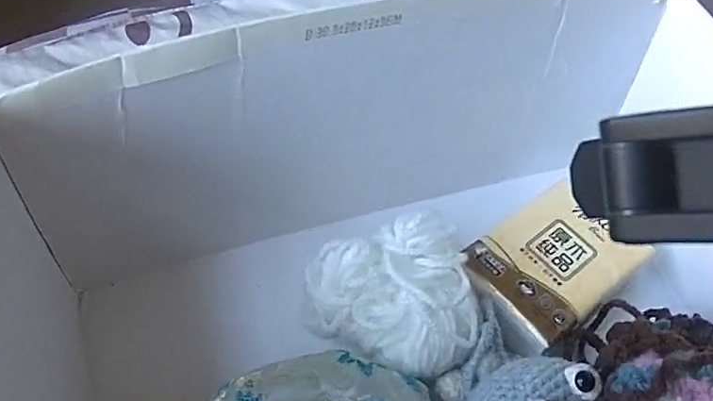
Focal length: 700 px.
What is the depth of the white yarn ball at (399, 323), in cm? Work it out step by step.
Physical size ≈ 5.3 cm
Opposite edges: (368, 238), (420, 379)
Size in pixels = √((420 − 368)² + (379 − 238)²) = 150 px
Distance from the camera = focal length × physical size ÷ size in pixels = 700 × 5.3 ÷ 150 = 24.7 cm
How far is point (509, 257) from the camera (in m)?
0.273
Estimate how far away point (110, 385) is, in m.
0.250
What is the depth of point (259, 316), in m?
0.273
